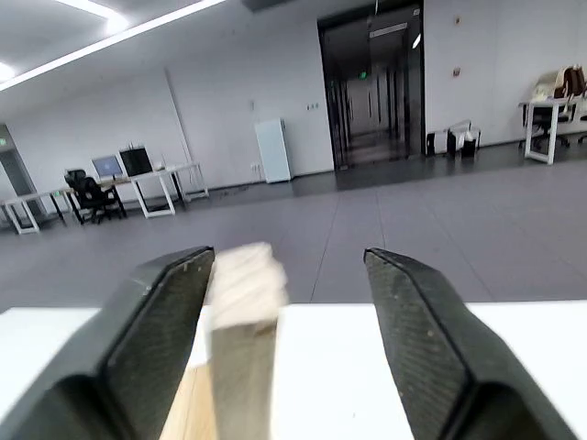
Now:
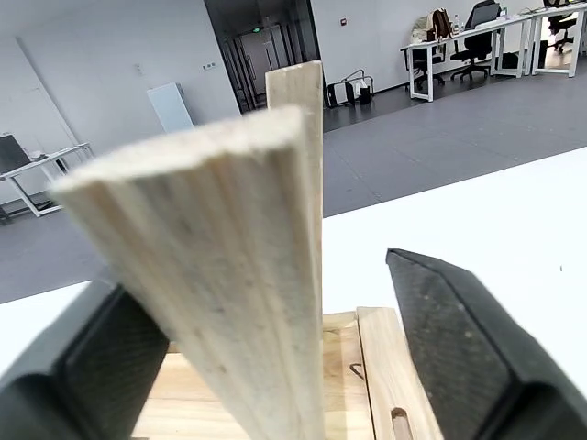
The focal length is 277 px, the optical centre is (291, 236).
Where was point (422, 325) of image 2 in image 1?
on the gripper
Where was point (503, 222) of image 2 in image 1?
out of view
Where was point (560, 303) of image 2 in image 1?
out of view
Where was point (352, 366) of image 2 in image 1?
out of view
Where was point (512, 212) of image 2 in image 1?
out of view
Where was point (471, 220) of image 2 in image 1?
out of view
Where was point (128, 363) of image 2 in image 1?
on the gripper
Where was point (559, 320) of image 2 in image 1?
out of view
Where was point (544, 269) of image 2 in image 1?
out of view
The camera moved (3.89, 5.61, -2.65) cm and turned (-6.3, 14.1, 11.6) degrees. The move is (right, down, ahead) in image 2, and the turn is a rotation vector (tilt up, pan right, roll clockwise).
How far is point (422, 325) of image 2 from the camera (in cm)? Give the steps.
Match in image 1: it moves with the camera, so can't triangulate
Estimated depth ~ 7.4 cm
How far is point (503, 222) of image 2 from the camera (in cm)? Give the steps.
Match in image 1: out of view, so can't triangulate
Estimated depth ~ 35.3 cm
